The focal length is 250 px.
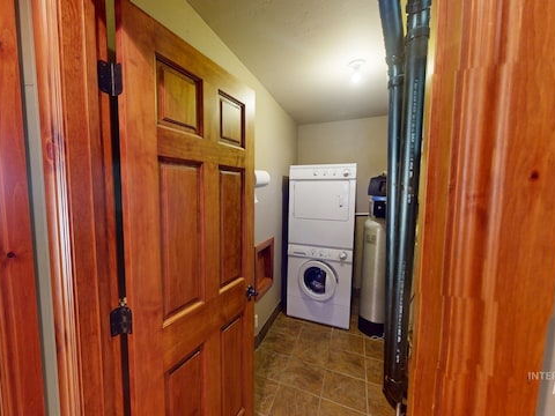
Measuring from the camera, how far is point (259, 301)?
8.21 ft

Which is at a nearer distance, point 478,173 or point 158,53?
point 478,173

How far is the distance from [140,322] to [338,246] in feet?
7.37

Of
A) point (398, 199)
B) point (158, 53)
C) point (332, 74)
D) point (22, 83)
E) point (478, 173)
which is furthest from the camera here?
point (332, 74)

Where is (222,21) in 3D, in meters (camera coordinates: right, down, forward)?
(-0.33, -1.08, 1.43)

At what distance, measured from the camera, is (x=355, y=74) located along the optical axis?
2.15 metres

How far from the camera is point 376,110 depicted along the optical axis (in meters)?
3.14

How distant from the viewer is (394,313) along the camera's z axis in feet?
5.75

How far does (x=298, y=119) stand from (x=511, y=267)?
338 centimetres

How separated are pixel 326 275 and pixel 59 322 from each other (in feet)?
8.20

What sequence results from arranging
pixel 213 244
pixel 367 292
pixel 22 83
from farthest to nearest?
pixel 367 292
pixel 213 244
pixel 22 83

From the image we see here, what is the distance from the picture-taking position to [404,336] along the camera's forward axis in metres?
1.71

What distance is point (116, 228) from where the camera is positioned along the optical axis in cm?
80

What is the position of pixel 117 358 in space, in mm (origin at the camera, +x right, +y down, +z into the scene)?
(-555, 518, 804)

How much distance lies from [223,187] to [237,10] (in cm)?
98

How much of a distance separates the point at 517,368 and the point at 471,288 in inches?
3.3

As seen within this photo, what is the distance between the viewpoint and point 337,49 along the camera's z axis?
177 cm

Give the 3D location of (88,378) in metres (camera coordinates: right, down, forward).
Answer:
(-0.59, 0.53, 0.71)

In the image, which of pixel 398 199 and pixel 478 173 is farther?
pixel 398 199

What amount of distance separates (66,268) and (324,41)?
1.84 meters

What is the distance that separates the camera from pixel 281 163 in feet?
9.81

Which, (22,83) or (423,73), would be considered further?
(423,73)

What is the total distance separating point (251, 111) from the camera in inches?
56.2
